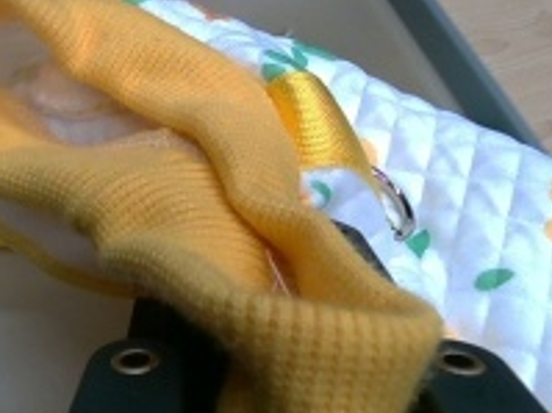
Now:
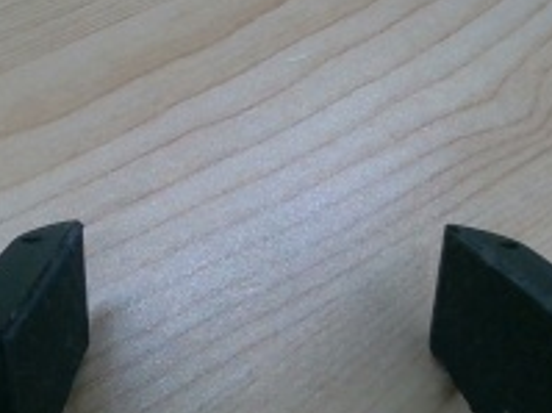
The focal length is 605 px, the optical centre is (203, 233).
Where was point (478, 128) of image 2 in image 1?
out of view
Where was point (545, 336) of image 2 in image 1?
on the gripper
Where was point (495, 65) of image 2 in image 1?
out of view
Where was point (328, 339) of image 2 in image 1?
out of view
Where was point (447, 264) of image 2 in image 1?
on the gripper
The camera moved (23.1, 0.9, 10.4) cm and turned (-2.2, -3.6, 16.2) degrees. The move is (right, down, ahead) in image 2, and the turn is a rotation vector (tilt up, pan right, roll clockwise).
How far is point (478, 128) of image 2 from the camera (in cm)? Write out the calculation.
In image 1: out of view, so can't triangulate
Depth ~ 13.0 cm
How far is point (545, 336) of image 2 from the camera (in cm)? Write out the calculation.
In image 1: it moves with the camera, so can't triangulate
Depth ~ 6.8 cm
